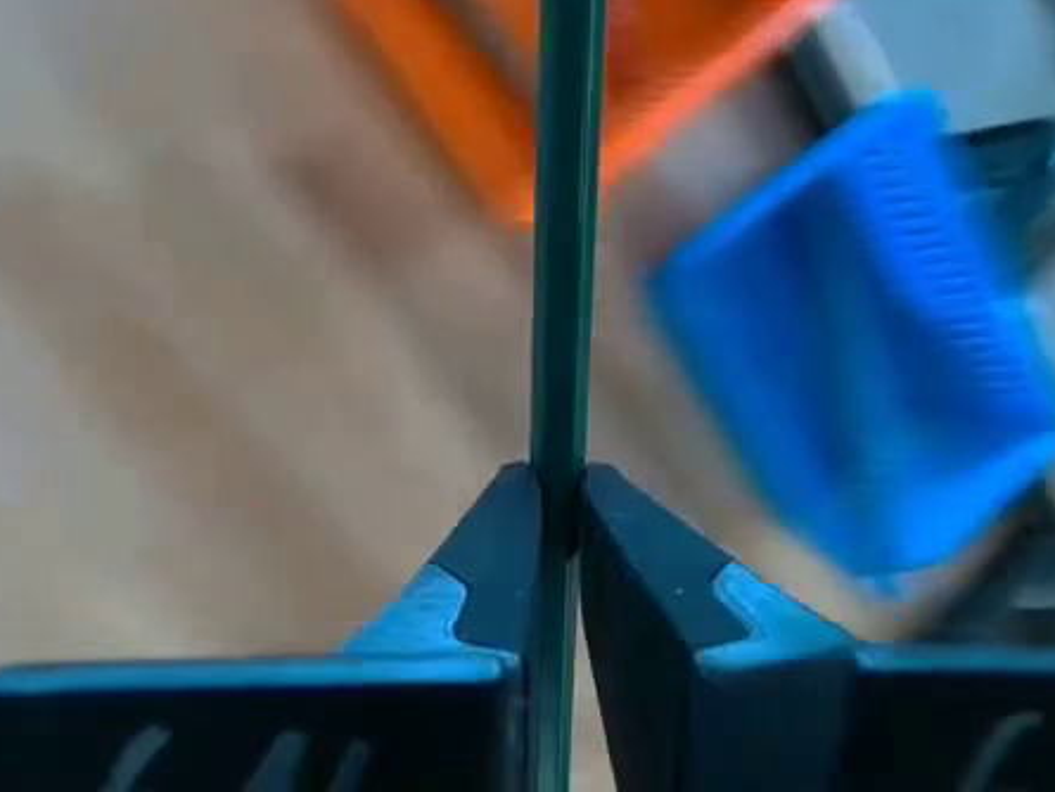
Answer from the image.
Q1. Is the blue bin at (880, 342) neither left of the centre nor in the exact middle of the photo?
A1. Yes.

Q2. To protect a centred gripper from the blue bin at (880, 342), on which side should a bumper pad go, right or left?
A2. Right.

